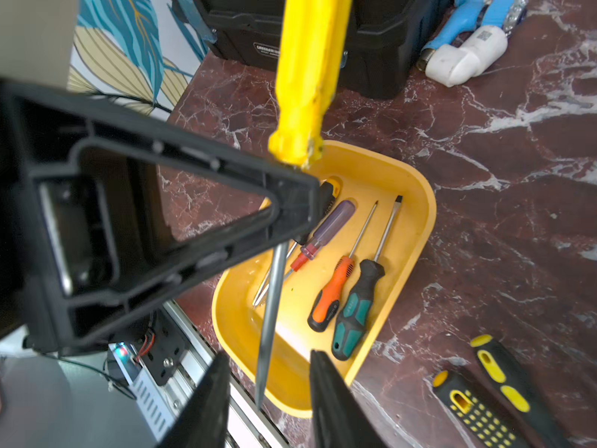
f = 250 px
<question>For this image, determine the depth of the yellow-handled screwdriver at x=308, y=77. Round it. Use a full sentence.</question>
<answer>The estimated depth of the yellow-handled screwdriver at x=308, y=77 from the camera is 0.07 meters.</answer>
<question>Of the spot at pixel x=472, y=34 and the spot at pixel x=202, y=119, which has the smaller depth? Use a full sentence.</question>
<answer>From the camera's viewpoint, the closer of the spot at pixel x=472, y=34 and the spot at pixel x=202, y=119 is the spot at pixel x=472, y=34.</answer>
<question>Let me know whether the spot at pixel x=393, y=33 is farther from the camera than 0.6 meters.</question>
<answer>no</answer>
<question>Between the spot at pixel x=296, y=151 and the spot at pixel x=561, y=138, how much farther out is the latter? Round it. Use a full sentence.</question>
<answer>The extra depth of the spot at pixel x=561, y=138 over the spot at pixel x=296, y=151 is 0.20 meters.</answer>
<question>Pick the farther one: the spot at pixel x=534, y=210 or the spot at pixel x=442, y=34. Use a full sentence.</question>
<answer>Looking at the spot at pixel x=534, y=210 and the spot at pixel x=442, y=34, the one further back is the spot at pixel x=442, y=34.</answer>
<question>Find the distance between the yellow-handled screwdriver at x=308, y=77 and the spot at pixel x=534, y=210. Round it. Use a full sentence.</question>
<answer>Measured point to point, the yellow-handled screwdriver at x=308, y=77 and the spot at pixel x=534, y=210 are 0.30 meters apart.</answer>
